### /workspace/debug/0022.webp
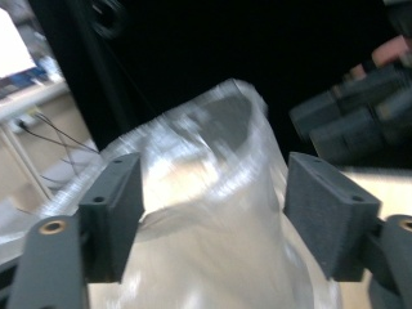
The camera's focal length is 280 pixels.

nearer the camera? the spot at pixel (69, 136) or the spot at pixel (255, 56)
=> the spot at pixel (255, 56)
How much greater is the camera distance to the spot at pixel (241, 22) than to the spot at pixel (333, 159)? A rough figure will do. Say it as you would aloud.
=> seven hundred eighty-three millimetres
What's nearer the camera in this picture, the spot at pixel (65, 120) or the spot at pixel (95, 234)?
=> the spot at pixel (95, 234)
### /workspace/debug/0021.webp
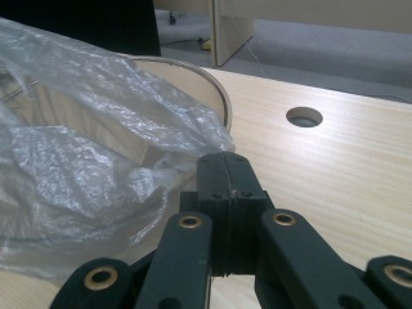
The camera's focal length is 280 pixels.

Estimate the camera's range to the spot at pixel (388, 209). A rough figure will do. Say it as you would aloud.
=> two hundred eighty-eight millimetres
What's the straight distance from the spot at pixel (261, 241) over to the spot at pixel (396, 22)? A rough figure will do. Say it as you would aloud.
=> one thousand five hundred eighty-four millimetres
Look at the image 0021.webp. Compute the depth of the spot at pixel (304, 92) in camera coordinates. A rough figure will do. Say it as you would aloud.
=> four hundred fifty-two millimetres
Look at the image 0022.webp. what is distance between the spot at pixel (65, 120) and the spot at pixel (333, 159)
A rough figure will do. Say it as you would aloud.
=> one thousand six hundred twenty-five millimetres
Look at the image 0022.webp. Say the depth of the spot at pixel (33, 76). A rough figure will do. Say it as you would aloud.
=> one thousand five hundred ninety millimetres
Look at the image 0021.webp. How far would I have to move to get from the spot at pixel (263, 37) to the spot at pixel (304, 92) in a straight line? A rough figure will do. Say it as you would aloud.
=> one thousand nine hundred five millimetres
